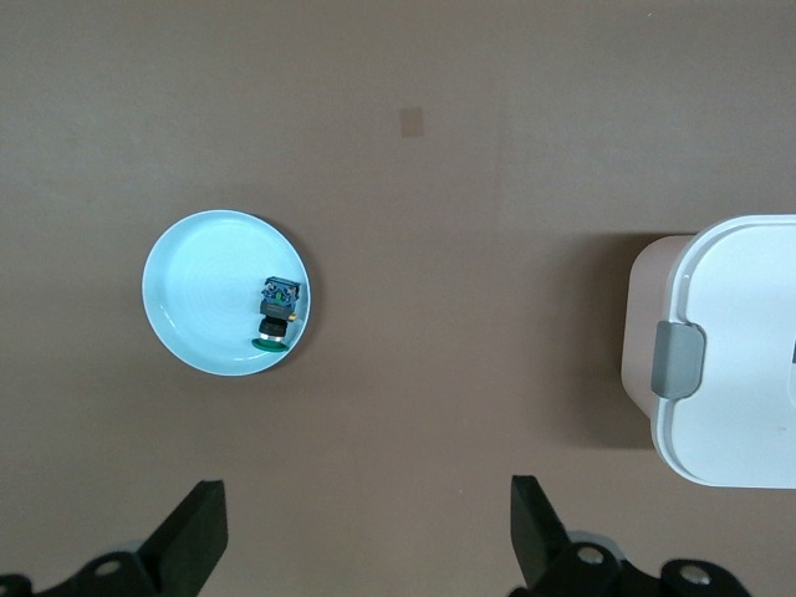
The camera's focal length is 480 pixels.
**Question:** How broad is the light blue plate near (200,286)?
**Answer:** 18.6 centimeters.

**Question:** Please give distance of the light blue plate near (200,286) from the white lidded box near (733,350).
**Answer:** 52.3 centimeters.

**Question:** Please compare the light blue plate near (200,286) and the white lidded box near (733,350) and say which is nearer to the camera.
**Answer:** The white lidded box.

